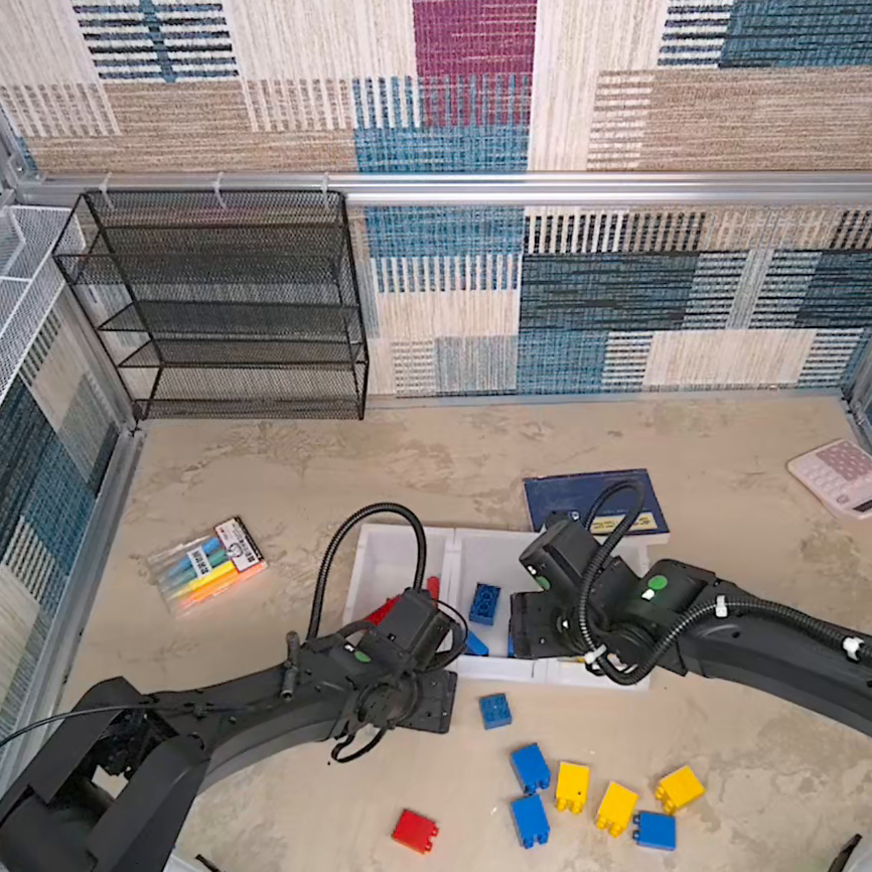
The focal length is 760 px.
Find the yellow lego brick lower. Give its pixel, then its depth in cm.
(617, 807), 81.5 cm
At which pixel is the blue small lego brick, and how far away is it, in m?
(495, 709), 0.893 m
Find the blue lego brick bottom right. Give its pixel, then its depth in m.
(660, 831), 0.817 m
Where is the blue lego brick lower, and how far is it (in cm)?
(533, 827), 80.4 cm
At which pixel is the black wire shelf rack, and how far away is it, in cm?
(200, 302), 111.2 cm
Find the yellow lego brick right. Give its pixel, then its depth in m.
(681, 789), 0.823 m
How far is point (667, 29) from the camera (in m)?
0.832
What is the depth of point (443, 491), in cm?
111.5
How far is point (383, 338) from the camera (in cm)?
116.3
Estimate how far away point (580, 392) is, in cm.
126.6
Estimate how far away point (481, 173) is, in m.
0.970
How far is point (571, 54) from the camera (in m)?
0.853
